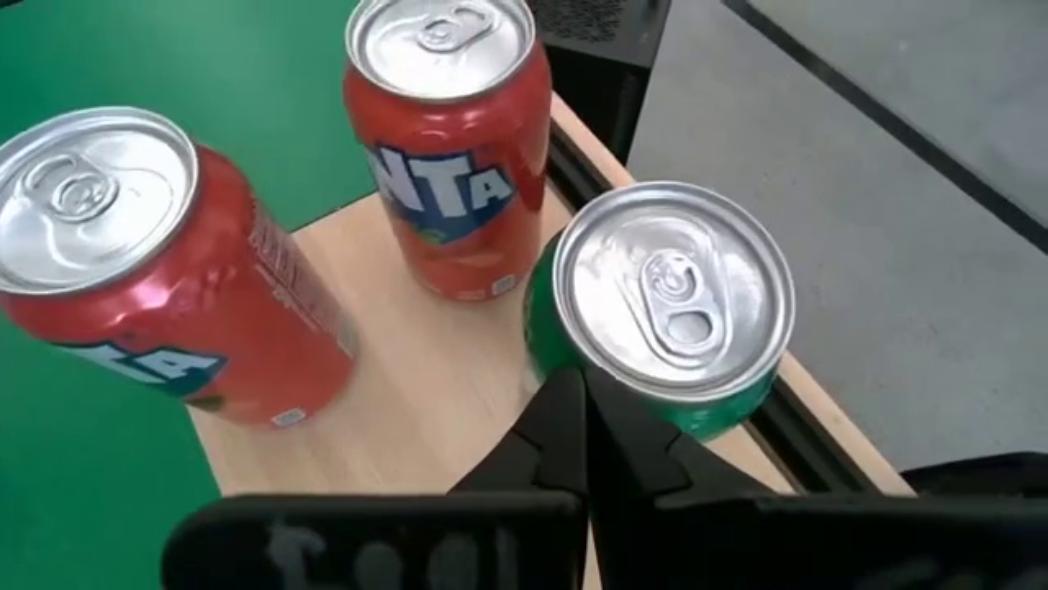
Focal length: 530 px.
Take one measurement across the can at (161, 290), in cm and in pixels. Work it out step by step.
Actual size ≈ 6.5 cm
Edges: (125, 376), (220, 155)
Size in pixels = √((220 - 125)² + (376 - 155)²) = 241 px
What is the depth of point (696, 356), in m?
0.113
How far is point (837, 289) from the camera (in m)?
1.215
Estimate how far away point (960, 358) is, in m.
1.132
